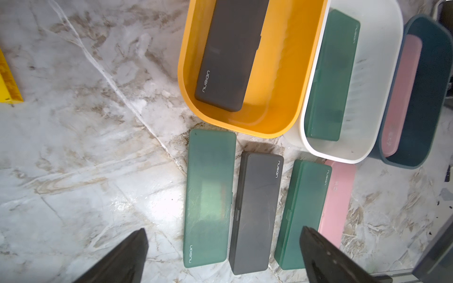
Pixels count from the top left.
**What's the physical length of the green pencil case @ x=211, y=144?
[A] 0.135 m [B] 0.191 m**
[B] 0.191 m

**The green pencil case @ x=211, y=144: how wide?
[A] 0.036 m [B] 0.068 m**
[B] 0.068 m

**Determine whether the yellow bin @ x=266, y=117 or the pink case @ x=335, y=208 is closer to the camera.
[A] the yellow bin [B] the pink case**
[A] the yellow bin

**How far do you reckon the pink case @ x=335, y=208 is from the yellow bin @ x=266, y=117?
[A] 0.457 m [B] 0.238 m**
[B] 0.238 m

